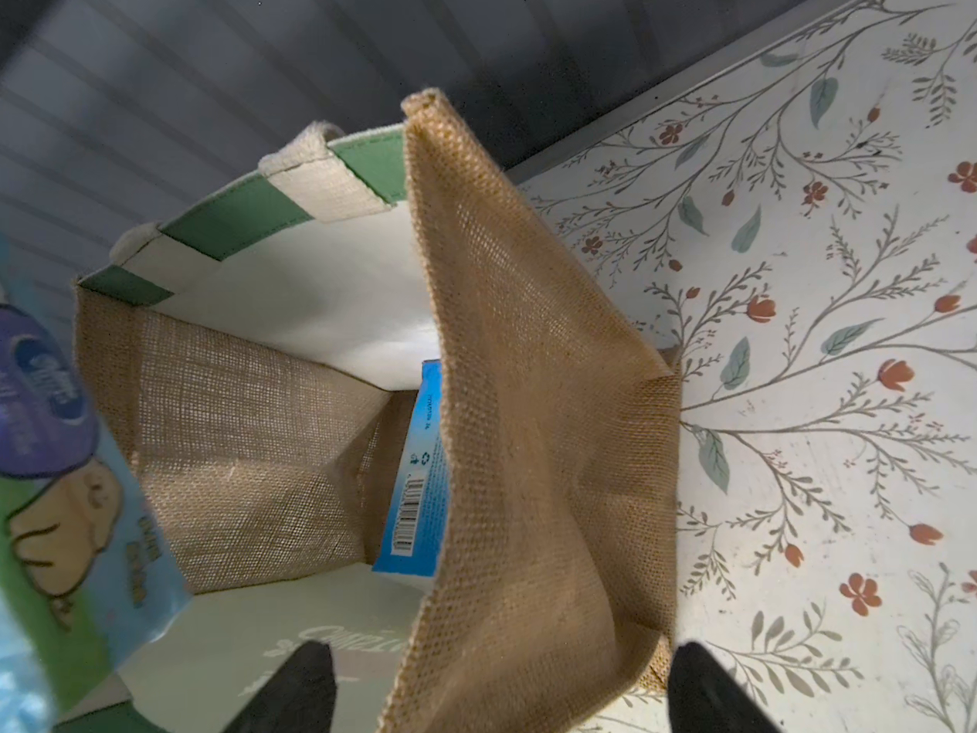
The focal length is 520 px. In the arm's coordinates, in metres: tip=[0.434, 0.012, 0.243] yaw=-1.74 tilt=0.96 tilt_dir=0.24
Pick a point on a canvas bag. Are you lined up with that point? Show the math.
Canvas bag: at (258, 440)
Going straight down, the gripper lands at: (723, 629)
Error right in the picture ≈ -0.220 m
Error up in the picture ≈ 0.092 m
Picture right, in the arm's axes = (cos(yaw), sin(yaw)) = (cos(-1.74), sin(-1.74)) = (-0.168, -0.986)
Picture up, in the arm's axes = (-sin(yaw), cos(yaw)) = (0.986, -0.168)
Move = error right × picture right + error up × picture up = -0.220 × (-0.168, -0.986) + 0.092 × (0.986, -0.168) = (0.128, 0.201) m
Target = tip + move = (0.434, 0.012) + (0.128, 0.201) = (0.562, 0.213) m
Distance to move = √(0.128² + 0.201²) = 0.238 m
Lined up (within 0.02 m)? 0.238 ≥ 0.02, so no
